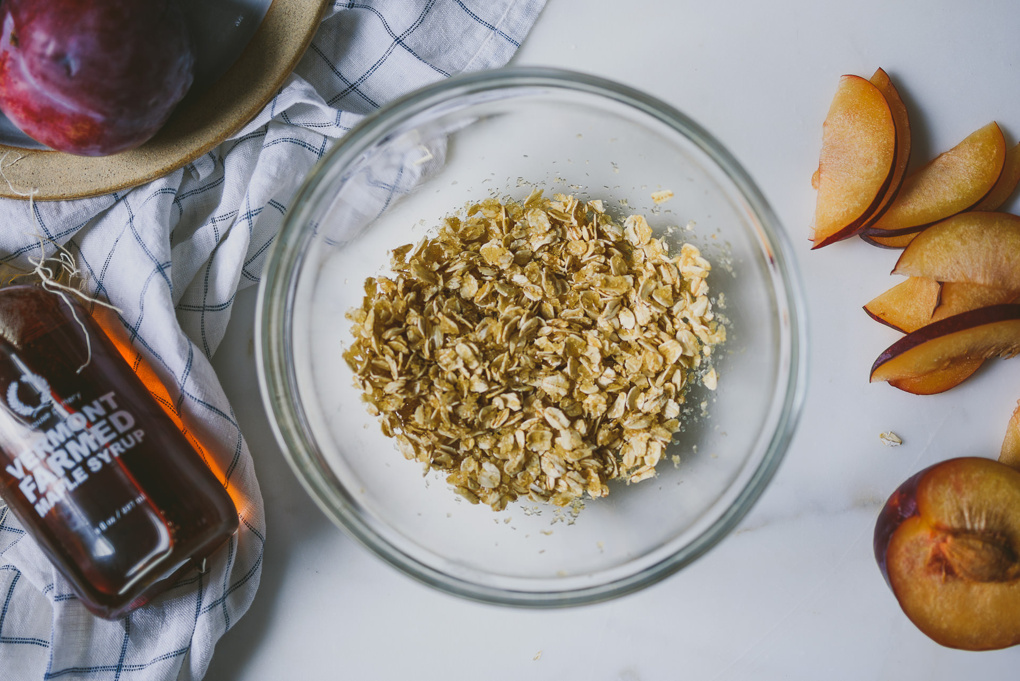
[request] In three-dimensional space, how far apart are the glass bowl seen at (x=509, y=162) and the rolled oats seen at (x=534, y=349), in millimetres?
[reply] 68 mm.
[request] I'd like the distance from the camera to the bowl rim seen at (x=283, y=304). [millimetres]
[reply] 255 mm.
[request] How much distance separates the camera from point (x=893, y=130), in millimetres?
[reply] 273 mm.
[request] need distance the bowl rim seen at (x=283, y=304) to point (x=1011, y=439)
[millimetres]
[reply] 260 mm.
